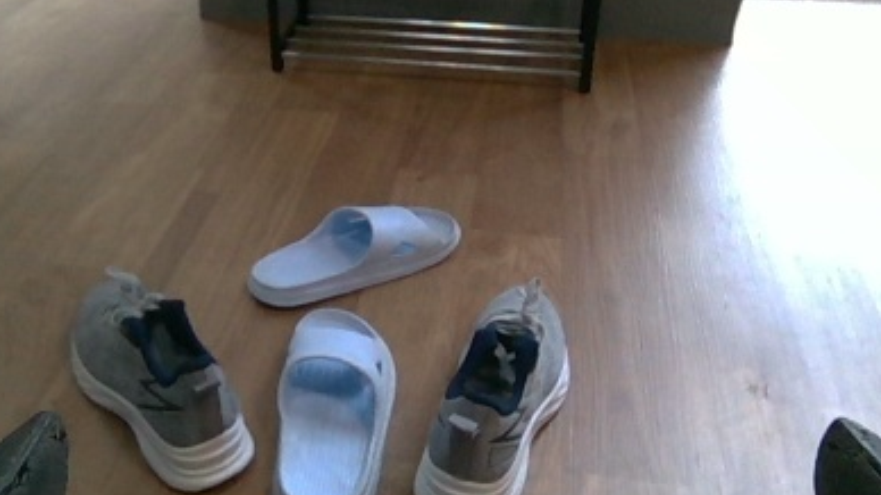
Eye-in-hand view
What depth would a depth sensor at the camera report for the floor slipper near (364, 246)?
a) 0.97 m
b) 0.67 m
a)
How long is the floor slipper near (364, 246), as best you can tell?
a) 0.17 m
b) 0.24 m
b)
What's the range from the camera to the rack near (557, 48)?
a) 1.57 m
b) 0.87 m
a)
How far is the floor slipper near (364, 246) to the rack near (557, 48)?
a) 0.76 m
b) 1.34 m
a)
